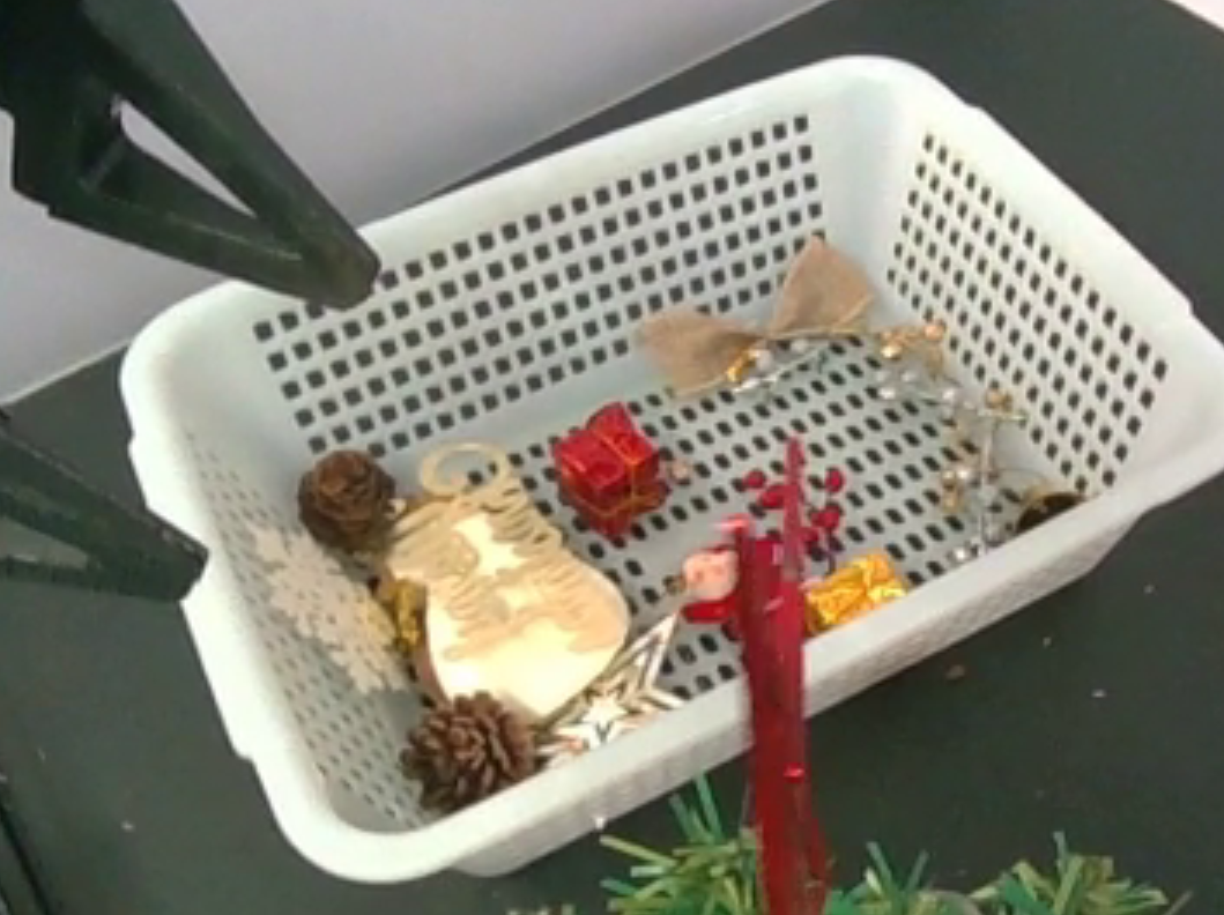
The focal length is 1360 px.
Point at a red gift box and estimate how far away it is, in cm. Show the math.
Location: (608, 462)
Opposite edges: (577, 430), (643, 515)
Size in pixels = sqrt((643 - 577)**2 + (515 - 430)**2) = 108 px
True size ~ 4.3 cm
Distance = focal length * true size / size in pixels = 1360 * 4.3 / 108 = 54.1 cm
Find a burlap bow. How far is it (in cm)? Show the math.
Location: (698, 348)
Opposite edges: (660, 368), (860, 273)
Size in pixels = sqrt((860 - 660)**2 + (368 - 273)**2) = 221 px
True size ~ 10.4 cm
Distance = focal length * true size / size in pixels = 1360 * 10.4 / 221 = 64.0 cm
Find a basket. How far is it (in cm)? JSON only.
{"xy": [490, 334], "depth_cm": 57.3}
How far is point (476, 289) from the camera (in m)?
0.557
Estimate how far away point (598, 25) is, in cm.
78.2
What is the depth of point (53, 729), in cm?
52.6
